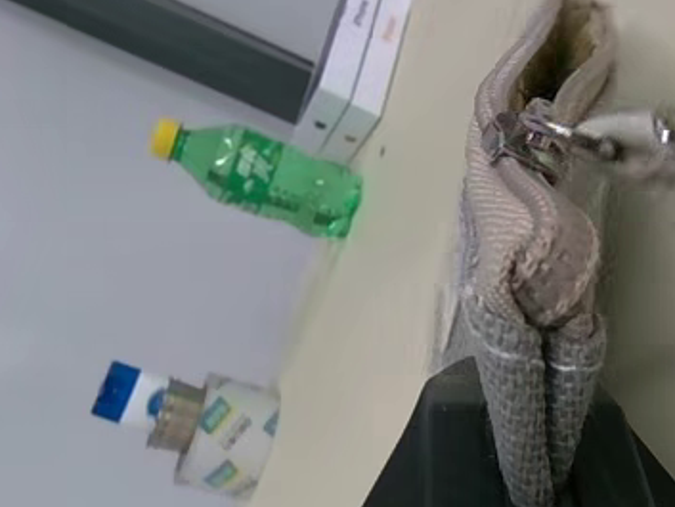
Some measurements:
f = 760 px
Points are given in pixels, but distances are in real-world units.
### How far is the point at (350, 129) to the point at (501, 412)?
56.9cm.

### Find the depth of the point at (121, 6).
96.8cm.

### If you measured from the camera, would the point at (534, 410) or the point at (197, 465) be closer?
The point at (534, 410).

